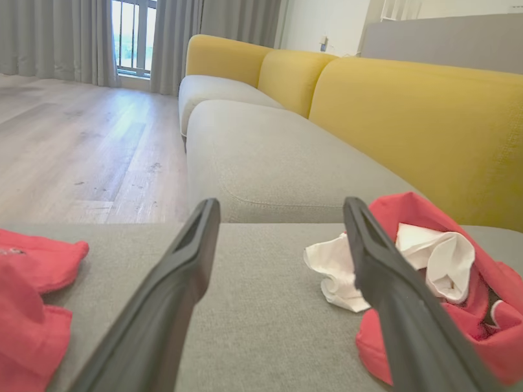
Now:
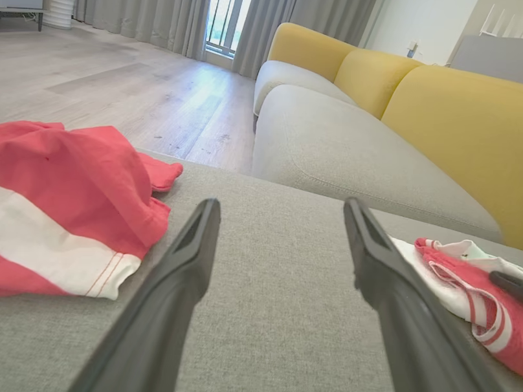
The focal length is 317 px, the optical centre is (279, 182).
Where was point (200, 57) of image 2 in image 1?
[114, 84]
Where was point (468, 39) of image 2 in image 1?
[371, 26]
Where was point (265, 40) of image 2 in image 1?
[179, 55]
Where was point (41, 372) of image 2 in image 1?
out of view
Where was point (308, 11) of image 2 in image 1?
[217, 20]
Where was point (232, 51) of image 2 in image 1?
[146, 71]
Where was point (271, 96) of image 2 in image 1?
[195, 115]
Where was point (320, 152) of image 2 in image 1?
[251, 172]
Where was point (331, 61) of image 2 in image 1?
[250, 67]
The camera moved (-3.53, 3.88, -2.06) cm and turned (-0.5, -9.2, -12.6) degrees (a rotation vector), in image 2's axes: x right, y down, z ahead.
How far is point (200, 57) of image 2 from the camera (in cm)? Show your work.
Match in image 1: (114, 84)
Lens distortion: small
With the camera's turn undone = (114, 84) rotated by (0.5, 9.2, 12.6) degrees = (197, 61)
Parallax in y = 61 − 57 = 4 px, too small to triangulate
Depth by eye ≈ 346.8 cm
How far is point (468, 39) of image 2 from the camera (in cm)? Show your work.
Match in image 1: (371, 26)
Lens distortion: small
With the camera's turn undone = (371, 26) rotated by (0.5, 9.2, 12.6) degrees = (465, 43)
Parallax in y = 43 − 39 = 4 px, too small to triangulate
Depth by eye ≈ 166.1 cm
